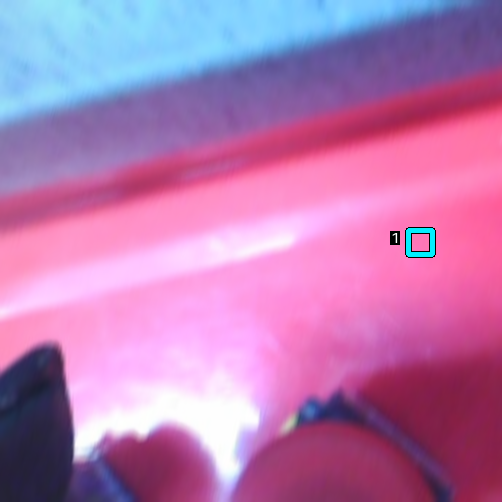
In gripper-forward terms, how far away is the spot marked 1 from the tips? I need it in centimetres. 8.4
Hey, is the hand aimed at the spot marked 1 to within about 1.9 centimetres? no
